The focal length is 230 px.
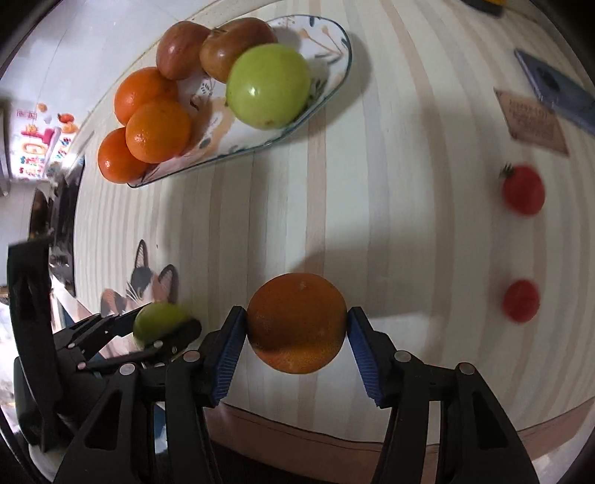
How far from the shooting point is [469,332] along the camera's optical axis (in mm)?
106

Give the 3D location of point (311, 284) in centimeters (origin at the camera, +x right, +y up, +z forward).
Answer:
(0.7, -1.5, 10.7)

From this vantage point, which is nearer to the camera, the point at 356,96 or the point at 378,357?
the point at 378,357

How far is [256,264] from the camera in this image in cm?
16.2

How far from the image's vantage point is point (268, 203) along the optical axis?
159 mm

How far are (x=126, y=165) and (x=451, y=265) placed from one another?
0.278 meters

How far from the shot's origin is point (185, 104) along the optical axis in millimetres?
193

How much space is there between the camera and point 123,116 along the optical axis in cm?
15.5

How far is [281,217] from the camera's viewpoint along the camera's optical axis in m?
0.155

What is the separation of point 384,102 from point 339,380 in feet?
0.638

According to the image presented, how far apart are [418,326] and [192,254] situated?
0.185 meters

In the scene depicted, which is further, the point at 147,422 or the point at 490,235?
the point at 490,235

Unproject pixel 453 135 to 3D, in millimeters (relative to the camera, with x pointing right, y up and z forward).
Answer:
(103, 77, 109)

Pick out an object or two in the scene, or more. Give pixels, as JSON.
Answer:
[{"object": "small brown printed card", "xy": [532, 121]}]

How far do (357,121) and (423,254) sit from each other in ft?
0.317

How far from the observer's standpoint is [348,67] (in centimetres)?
10.5

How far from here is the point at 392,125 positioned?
125 mm

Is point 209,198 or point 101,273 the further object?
point 101,273
